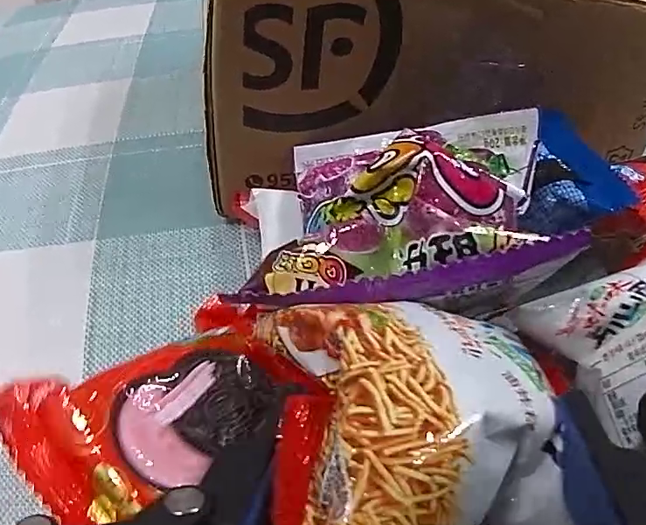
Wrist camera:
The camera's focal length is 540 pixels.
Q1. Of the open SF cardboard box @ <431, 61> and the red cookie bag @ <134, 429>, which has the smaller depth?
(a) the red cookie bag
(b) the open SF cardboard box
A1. a

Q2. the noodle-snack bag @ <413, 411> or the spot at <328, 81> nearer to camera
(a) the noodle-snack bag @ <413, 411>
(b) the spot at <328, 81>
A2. a

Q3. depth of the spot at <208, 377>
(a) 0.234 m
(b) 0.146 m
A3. b

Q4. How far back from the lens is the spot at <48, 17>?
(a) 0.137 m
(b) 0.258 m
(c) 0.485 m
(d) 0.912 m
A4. c

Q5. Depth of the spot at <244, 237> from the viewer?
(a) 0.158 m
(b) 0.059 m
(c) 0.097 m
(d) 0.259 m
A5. d

